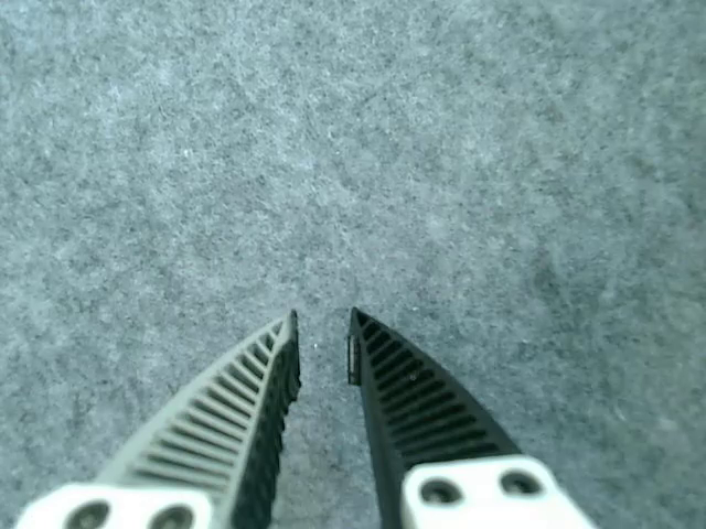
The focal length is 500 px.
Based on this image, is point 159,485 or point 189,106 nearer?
point 159,485

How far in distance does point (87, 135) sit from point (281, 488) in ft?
0.364

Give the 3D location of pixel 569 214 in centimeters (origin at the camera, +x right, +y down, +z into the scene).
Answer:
(6.2, -1.6, 14.1)

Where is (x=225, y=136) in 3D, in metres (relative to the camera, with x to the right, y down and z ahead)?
(-0.035, -0.037, 0.137)

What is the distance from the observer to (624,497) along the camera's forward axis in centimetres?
14.1

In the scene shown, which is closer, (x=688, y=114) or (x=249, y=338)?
(x=249, y=338)

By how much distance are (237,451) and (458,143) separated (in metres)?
0.099

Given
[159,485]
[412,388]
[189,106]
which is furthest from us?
[189,106]

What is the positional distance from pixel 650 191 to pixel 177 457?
5.48 inches

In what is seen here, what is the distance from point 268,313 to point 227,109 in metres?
0.057

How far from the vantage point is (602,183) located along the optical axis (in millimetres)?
141

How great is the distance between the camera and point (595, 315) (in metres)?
0.141

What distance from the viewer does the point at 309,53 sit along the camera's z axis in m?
0.137

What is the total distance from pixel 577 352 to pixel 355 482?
0.236 feet

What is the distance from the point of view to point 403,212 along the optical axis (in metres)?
0.138

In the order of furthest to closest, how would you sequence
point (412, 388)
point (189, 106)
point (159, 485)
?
point (189, 106)
point (412, 388)
point (159, 485)

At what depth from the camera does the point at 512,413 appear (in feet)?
0.456

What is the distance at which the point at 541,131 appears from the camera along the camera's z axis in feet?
0.461

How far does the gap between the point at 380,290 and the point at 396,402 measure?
0.147 feet

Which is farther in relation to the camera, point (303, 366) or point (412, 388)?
point (303, 366)

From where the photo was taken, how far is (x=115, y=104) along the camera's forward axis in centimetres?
13.6

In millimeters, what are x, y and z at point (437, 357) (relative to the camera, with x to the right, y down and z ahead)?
(24, 24, 139)

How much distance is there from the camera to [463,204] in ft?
0.458
